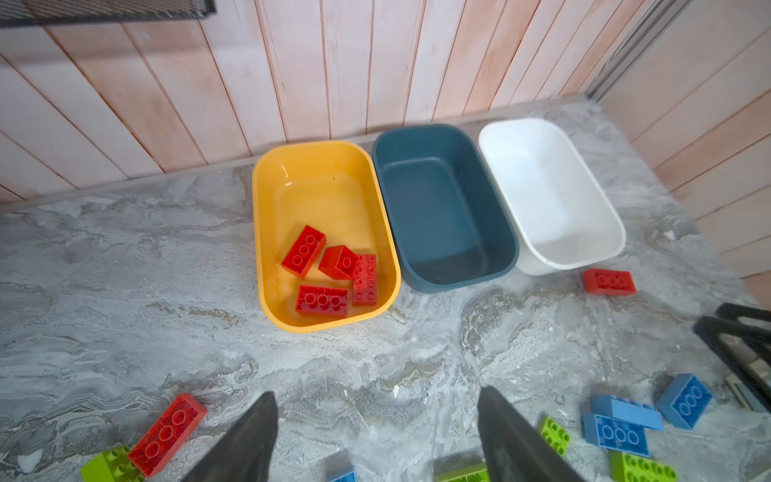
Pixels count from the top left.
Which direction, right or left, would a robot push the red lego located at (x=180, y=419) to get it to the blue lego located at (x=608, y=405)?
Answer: right
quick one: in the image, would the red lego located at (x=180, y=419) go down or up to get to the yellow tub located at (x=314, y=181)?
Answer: up
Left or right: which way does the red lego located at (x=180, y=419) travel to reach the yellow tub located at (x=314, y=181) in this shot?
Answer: right
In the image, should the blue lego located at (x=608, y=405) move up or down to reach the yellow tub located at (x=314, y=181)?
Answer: up
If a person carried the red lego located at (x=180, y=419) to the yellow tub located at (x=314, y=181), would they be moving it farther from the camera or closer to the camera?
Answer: farther
